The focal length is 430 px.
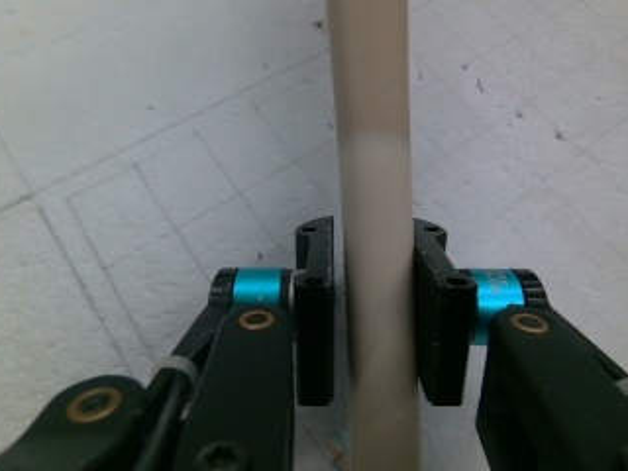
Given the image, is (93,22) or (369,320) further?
(93,22)

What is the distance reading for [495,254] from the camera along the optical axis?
119mm

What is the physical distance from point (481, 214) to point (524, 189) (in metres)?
0.018

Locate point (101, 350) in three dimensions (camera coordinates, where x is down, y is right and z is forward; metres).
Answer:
(0.028, -0.051, 0.103)

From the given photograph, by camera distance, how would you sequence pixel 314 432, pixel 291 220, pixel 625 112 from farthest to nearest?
pixel 625 112 → pixel 291 220 → pixel 314 432

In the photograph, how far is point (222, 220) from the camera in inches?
4.67

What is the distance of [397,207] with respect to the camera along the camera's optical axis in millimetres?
81

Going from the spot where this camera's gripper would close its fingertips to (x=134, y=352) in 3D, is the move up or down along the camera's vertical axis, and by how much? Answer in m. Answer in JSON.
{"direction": "down", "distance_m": 0.021}

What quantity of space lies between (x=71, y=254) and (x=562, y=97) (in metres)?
0.162

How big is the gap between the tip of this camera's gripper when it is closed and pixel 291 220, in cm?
2.3

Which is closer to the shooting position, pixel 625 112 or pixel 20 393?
pixel 20 393

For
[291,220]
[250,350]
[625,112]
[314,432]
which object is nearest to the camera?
[250,350]

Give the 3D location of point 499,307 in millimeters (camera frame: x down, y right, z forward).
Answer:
(13, 33, 75)

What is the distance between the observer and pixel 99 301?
0.354 feet

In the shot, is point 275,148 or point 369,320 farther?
point 275,148

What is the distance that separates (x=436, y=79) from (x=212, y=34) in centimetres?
7.8

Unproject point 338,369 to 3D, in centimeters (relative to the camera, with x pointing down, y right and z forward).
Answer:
(2.9, 0.5, 9.2)

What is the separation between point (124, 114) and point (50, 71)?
0.099 feet

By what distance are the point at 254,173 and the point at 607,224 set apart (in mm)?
107

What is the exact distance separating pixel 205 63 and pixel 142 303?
0.266ft

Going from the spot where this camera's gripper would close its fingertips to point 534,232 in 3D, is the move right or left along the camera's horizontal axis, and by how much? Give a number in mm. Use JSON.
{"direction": "right", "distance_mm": 52}

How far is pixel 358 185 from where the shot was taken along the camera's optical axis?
0.082 metres

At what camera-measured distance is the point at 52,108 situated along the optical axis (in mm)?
130

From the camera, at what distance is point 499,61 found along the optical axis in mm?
149

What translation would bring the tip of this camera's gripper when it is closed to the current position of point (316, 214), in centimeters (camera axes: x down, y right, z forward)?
(-1.3, -1.2, 0.8)

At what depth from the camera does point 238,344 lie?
0.209ft

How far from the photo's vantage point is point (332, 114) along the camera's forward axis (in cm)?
13.5
